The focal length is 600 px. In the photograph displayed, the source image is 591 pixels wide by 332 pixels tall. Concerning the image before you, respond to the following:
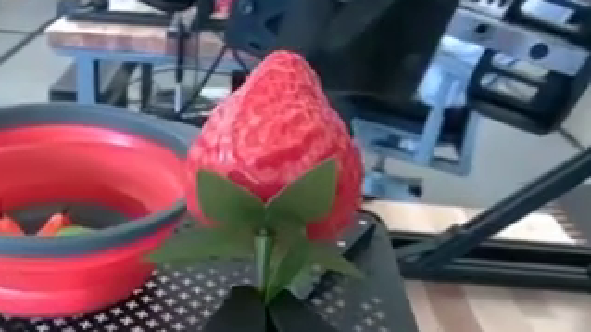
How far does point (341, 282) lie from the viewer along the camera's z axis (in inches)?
16.58

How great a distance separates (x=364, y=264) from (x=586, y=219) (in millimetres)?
2765

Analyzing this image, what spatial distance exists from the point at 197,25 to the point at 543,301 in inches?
46.03

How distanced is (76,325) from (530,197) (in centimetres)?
48.6

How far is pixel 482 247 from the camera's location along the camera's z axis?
28.50 inches

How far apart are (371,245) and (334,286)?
6.6 centimetres

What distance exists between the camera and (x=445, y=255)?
26.63 inches

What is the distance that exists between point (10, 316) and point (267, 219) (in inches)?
11.85

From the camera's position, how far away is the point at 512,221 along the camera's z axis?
65.9cm

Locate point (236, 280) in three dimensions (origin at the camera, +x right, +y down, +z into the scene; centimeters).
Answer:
(-4.1, 7.8, 39.9)

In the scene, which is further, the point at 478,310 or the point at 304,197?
the point at 478,310

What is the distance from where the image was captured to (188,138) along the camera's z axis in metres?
0.415

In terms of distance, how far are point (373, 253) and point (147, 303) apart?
181 mm

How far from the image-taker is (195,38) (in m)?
1.573

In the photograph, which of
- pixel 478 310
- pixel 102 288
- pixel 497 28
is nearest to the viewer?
pixel 497 28

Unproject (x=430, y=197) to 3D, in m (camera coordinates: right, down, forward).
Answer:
(0.583, 0.146, 2.768)

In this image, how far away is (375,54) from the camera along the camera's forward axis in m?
0.214

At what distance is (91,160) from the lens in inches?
17.18

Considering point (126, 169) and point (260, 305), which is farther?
point (126, 169)

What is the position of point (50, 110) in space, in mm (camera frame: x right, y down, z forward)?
(-184, -42, 435)

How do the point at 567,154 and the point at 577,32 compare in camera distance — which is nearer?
the point at 577,32

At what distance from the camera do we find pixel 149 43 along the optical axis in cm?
156.5

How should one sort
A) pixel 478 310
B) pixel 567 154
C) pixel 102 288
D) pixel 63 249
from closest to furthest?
pixel 63 249, pixel 102 288, pixel 478 310, pixel 567 154
